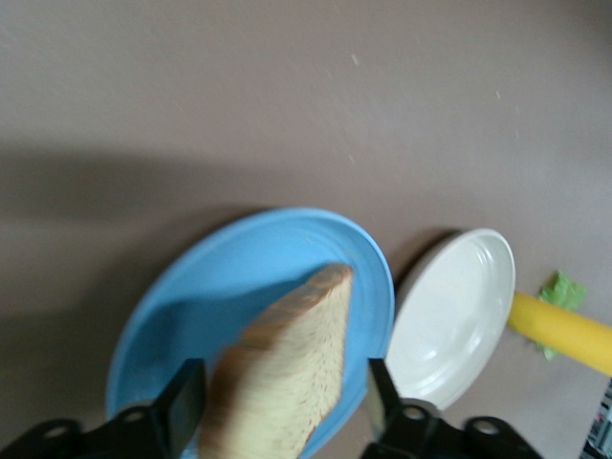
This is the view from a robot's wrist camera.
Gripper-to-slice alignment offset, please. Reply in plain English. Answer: The move is 0.003 m left and 0.000 m down.
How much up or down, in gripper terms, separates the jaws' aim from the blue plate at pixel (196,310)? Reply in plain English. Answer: Offset is 0.014 m up.
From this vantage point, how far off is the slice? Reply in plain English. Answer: Around 0.159 m.
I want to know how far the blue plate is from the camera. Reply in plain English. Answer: Roughly 0.211 m from the viewpoint.
